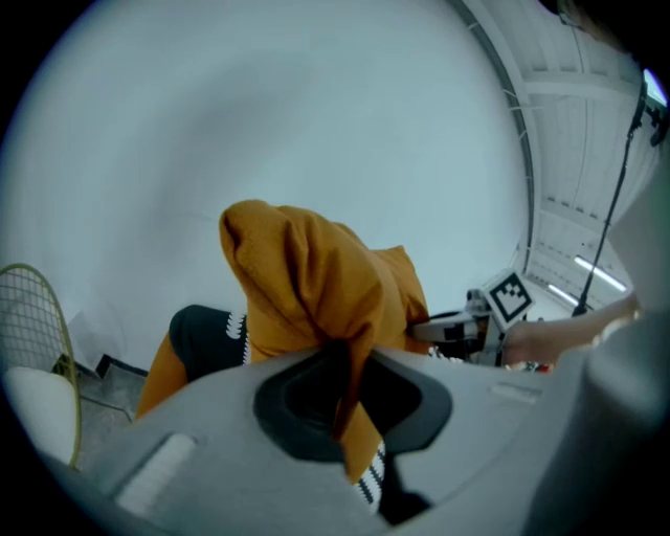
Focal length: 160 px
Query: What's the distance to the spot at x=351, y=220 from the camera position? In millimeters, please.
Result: 551 millimeters
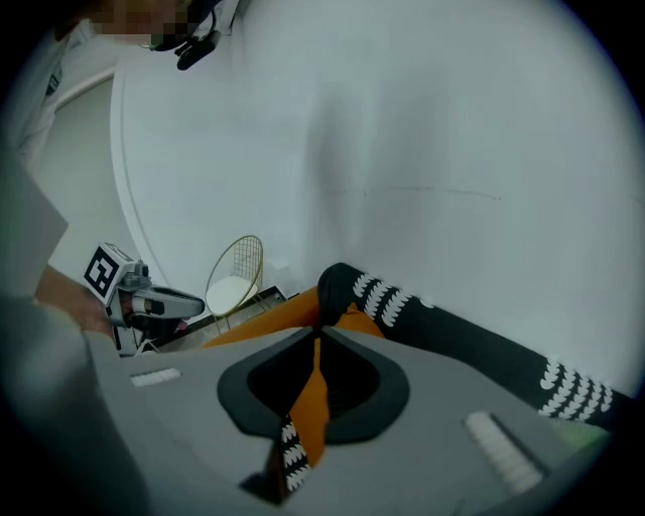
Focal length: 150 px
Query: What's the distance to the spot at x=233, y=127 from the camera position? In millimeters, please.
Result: 881 millimeters
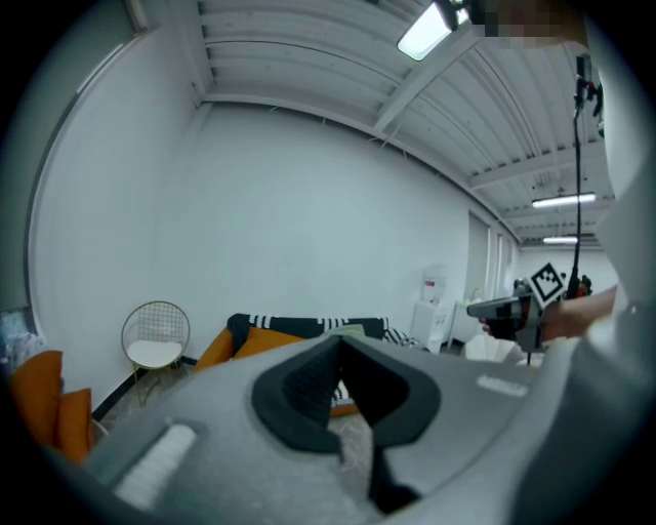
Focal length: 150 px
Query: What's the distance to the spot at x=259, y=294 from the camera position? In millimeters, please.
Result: 1373 millimeters
